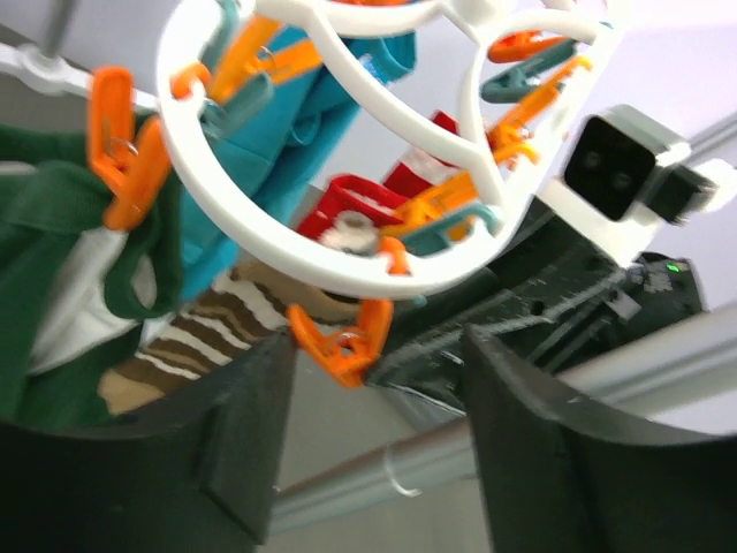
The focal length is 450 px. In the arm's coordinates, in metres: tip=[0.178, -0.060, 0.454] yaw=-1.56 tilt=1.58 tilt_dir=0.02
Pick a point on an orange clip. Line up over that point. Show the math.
Orange clip: pixel (347, 351)
Spot straight below the gripper: (346, 354)
Error right in the picture ≈ 0.003 m
Error up in the picture ≈ 0.004 m
Picture right, in the arm's axes = (cos(yaw), sin(yaw)) = (cos(-1.56), sin(-1.56)) = (0.011, -1.000)
Picture up, in the arm's axes = (-sin(yaw), cos(yaw)) = (1.000, 0.011)
Move = error right × picture right + error up × picture up = 0.003 × (0.011, -1.000) + 0.004 × (1.000, 0.011) = (0.004, -0.003) m
Goal = tip + move = (0.178, -0.060) + (0.004, -0.003) = (0.182, -0.063) m
Distance to move = √(0.004² + (-0.003)²) = 0.005 m
Lined up already (within 0.02 m)? 0.005 < 0.02, so yes
